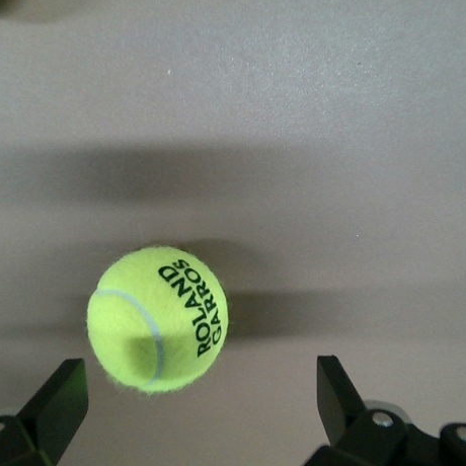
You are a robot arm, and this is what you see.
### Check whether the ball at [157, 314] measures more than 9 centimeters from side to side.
nope

